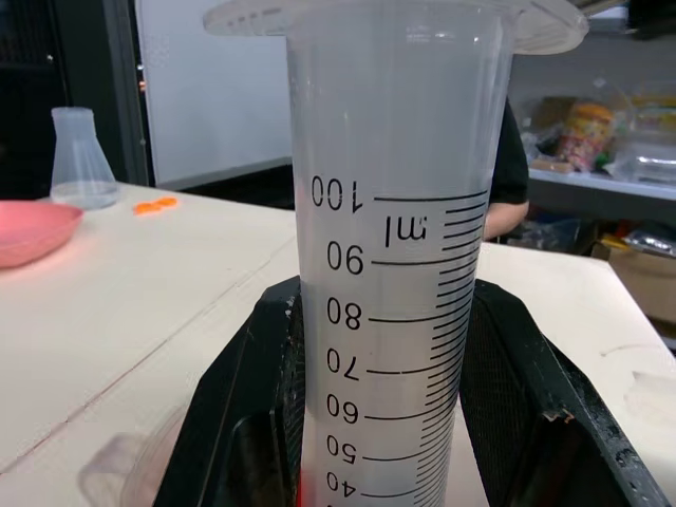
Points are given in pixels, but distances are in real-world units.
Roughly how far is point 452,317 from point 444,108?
3.5 cm

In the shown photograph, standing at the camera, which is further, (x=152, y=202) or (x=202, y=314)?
(x=152, y=202)

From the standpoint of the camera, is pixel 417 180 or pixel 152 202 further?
pixel 152 202

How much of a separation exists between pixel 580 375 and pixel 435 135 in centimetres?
4.3

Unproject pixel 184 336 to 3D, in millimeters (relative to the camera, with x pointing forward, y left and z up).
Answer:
(326, 120, -63)

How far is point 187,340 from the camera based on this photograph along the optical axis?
32.1 centimetres

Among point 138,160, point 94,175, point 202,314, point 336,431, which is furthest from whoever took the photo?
point 138,160

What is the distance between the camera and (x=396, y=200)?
0.209ft

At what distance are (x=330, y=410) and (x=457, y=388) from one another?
2.7 centimetres

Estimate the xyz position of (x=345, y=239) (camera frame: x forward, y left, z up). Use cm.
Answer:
(6.7, -0.1, 0.3)

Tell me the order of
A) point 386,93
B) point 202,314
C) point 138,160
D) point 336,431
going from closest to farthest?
point 386,93
point 336,431
point 202,314
point 138,160

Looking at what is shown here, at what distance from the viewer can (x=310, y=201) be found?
0.07 meters

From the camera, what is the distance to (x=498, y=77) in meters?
0.07

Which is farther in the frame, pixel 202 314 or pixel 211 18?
pixel 202 314

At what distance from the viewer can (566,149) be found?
1300 mm

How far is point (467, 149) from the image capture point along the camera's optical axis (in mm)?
64

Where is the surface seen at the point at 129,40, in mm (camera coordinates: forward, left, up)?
(878, 444, 461)

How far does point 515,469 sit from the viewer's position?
0.06 meters

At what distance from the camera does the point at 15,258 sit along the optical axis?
16.11 inches

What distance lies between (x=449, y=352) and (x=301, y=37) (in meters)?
0.06

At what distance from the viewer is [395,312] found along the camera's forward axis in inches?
2.75

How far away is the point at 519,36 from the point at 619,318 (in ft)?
1.44

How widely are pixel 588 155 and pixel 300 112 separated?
145.9cm
